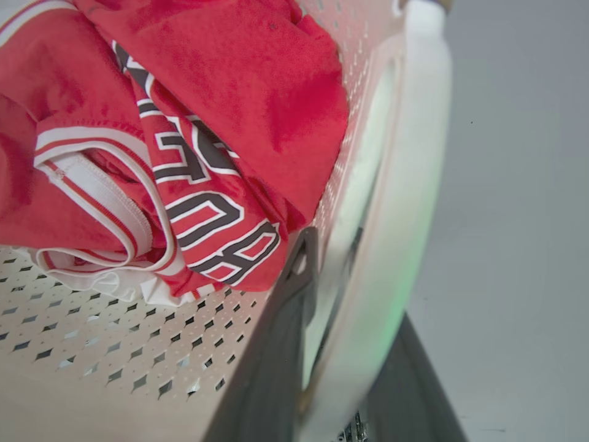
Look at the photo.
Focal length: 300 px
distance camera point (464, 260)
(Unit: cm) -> Approx. 35.1 centimetres
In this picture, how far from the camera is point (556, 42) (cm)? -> Approx. 31.7 centimetres
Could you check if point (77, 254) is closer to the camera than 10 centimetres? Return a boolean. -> False
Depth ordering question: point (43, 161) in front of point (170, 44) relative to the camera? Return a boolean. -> False
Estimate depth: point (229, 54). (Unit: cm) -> Approx. 15.3 centimetres
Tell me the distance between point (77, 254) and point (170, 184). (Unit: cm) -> Approx. 7.2 centimetres
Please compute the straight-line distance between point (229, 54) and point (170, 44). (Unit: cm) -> Approx. 2.7 centimetres
